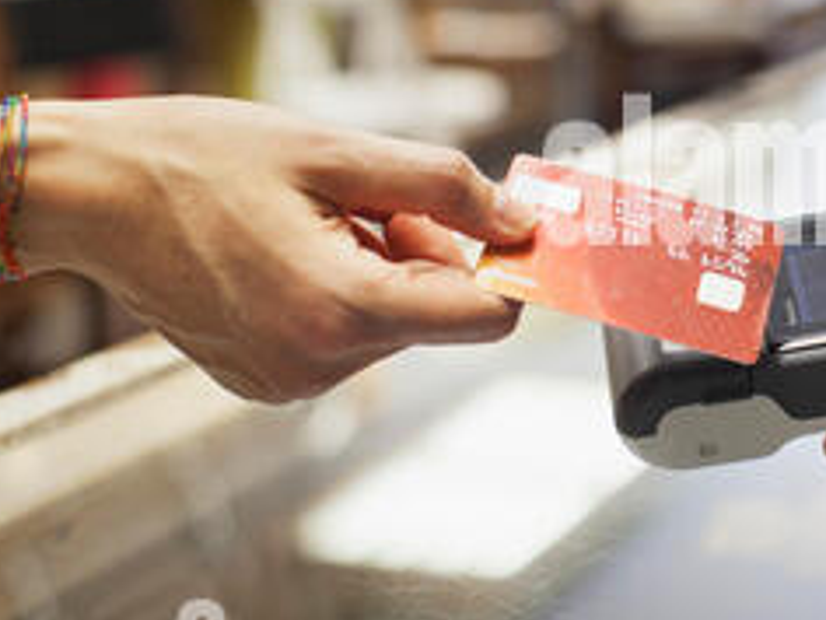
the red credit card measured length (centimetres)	8.0
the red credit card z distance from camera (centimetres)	68.2
